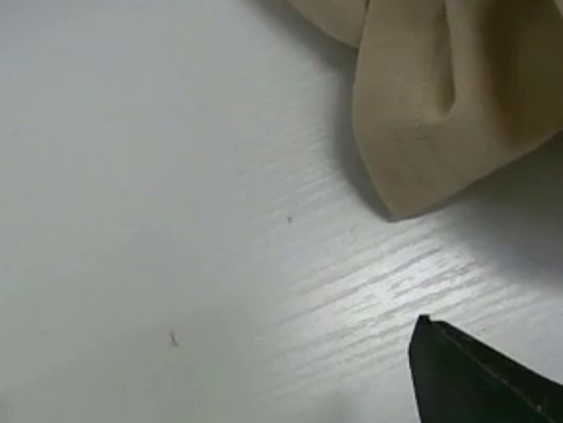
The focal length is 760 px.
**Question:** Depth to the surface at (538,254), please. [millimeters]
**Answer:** 218 millimeters

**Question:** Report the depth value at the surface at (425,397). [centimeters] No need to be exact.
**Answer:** 14 centimeters

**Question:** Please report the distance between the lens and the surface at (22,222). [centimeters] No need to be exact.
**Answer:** 21 centimeters

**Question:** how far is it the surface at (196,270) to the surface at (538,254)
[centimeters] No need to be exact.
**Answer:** 10 centimeters

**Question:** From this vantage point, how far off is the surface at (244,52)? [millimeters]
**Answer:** 232 millimeters

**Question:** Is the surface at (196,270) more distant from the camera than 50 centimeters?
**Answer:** Nope

